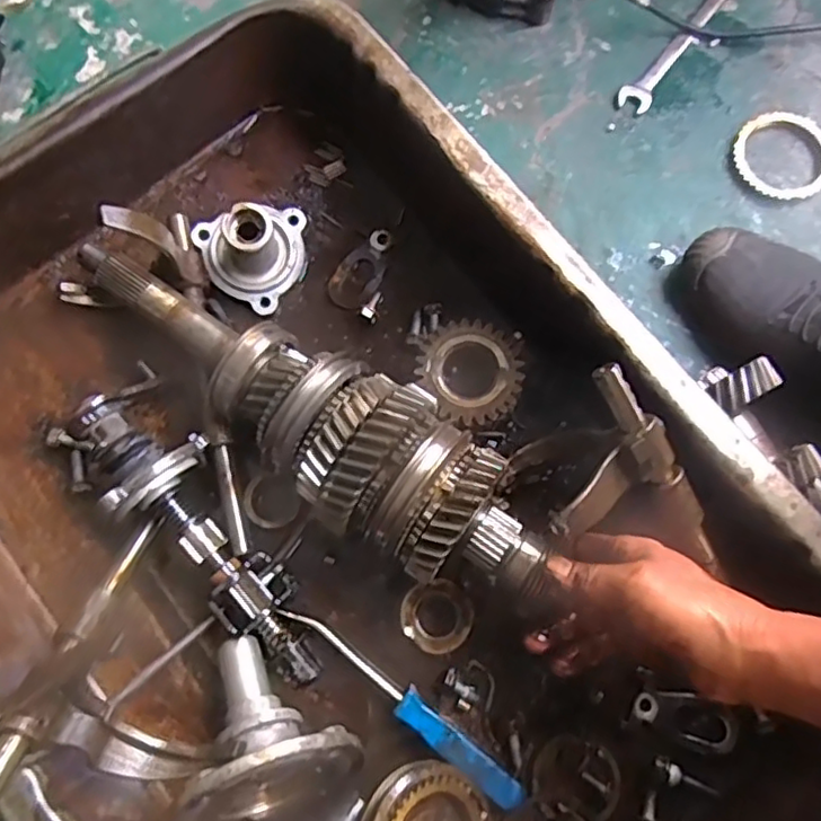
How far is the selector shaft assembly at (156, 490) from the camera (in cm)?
44.9
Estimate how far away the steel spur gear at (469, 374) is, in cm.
47.4
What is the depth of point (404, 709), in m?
0.446
